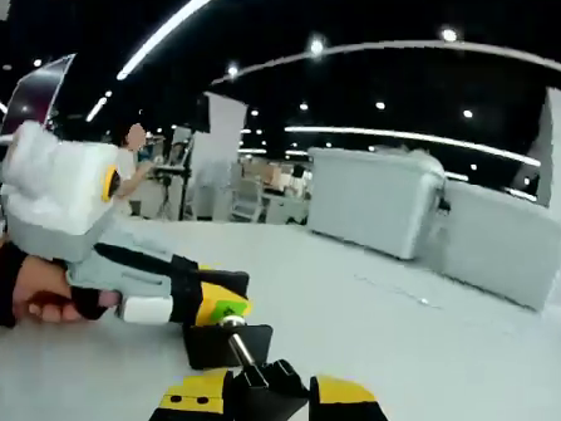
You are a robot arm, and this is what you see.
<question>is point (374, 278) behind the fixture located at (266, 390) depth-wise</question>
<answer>yes</answer>
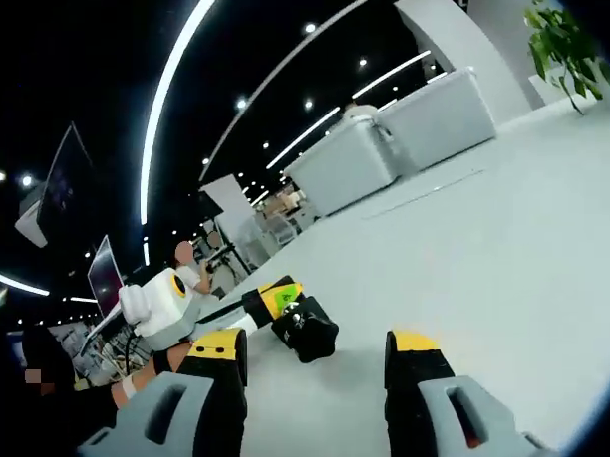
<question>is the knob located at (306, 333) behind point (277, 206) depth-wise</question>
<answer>no</answer>
